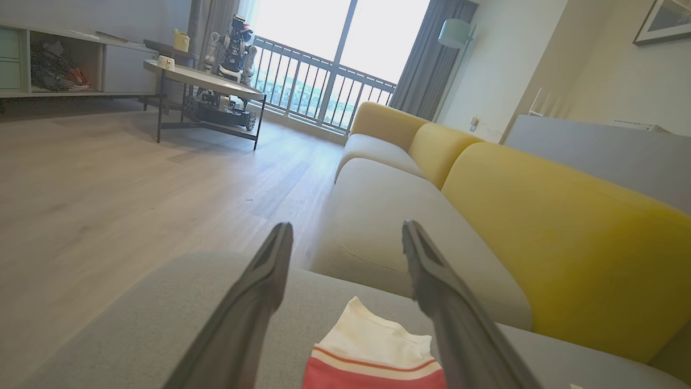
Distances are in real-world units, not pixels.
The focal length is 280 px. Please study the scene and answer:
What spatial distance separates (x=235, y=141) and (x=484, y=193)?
2033mm

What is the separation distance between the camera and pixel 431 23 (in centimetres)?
344.6

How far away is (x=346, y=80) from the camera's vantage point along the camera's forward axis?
153.20 inches

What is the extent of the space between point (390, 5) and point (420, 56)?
75.2cm

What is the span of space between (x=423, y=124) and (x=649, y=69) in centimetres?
170.9

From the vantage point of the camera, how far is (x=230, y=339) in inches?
2.48

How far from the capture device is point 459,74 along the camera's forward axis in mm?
3202

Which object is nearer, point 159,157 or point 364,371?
point 364,371

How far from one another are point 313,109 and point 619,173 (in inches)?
140.64

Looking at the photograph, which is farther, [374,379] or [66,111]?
[66,111]

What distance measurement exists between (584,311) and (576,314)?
1.7 centimetres

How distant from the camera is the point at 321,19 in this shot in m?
3.721

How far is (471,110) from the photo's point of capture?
2.521 m

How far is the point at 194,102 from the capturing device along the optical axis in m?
2.613

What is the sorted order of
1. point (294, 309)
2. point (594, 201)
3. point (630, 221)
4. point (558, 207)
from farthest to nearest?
point (558, 207) → point (594, 201) → point (630, 221) → point (294, 309)

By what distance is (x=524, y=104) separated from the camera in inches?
69.05

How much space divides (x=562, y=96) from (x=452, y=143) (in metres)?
0.720

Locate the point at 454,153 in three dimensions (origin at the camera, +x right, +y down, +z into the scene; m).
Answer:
(0.678, -0.252, 1.735)

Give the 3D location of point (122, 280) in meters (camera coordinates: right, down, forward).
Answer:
(-0.640, 0.247, 0.769)

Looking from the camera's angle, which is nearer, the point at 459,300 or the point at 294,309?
the point at 459,300

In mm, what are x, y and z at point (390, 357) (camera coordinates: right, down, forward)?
(58, 208, 344)

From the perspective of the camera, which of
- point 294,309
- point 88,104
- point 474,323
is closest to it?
point 474,323

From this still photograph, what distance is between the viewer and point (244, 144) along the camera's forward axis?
2424 millimetres
